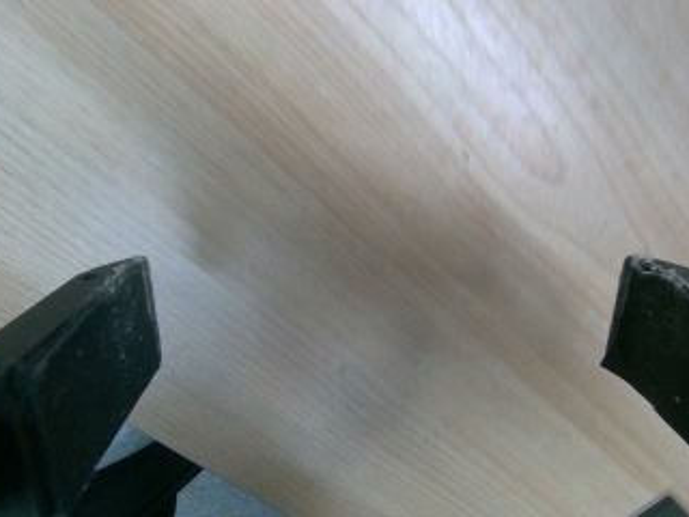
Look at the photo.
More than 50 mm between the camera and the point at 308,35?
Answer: Yes.
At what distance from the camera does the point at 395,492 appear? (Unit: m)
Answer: 0.140 m.
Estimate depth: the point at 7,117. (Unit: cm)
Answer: 10.0 cm.
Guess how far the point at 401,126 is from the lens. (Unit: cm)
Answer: 10.5 cm.
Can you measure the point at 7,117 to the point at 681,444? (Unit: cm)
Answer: 20.1 cm.
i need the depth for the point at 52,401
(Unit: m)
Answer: 0.059 m.
